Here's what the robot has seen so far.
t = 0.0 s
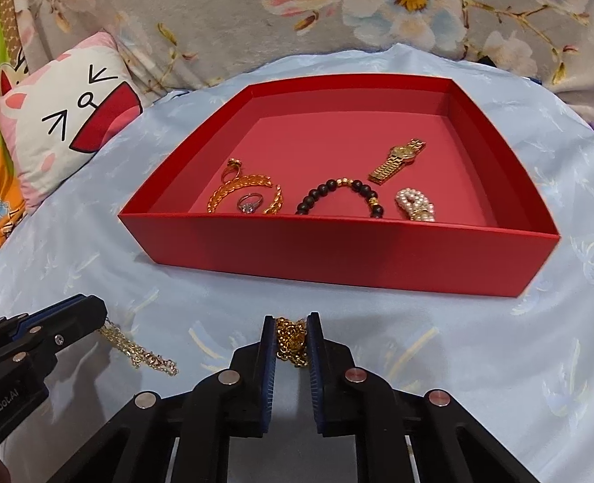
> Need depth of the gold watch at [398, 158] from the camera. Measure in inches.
7.9 inches.
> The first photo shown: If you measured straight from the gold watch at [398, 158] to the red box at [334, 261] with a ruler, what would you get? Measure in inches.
4.9 inches.
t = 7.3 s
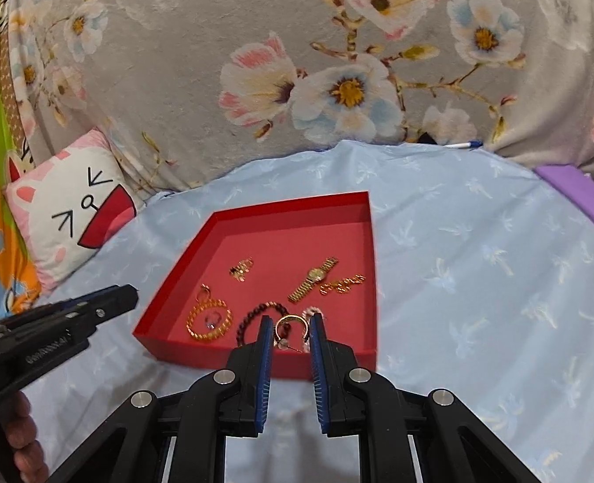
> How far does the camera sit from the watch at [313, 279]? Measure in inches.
12.0 inches.
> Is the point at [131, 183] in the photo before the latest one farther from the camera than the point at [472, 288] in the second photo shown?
Yes.
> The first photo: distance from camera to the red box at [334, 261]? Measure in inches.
4.9 inches.
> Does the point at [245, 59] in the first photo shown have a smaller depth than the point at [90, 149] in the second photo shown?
Yes.
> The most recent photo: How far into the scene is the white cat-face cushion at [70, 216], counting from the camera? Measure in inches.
19.1 inches.
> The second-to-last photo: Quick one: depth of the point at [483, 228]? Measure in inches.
3.5 inches.
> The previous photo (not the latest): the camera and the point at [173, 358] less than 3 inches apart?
No.
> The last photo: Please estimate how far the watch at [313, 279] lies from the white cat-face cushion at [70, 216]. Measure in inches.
23.5 inches.
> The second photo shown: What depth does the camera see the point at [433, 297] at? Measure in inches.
9.9 inches.
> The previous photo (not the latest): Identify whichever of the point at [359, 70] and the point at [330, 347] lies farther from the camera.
The point at [359, 70].
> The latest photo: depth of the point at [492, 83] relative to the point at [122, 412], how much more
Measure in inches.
12.3 inches.
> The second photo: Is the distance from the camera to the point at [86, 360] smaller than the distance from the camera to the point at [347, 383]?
No.
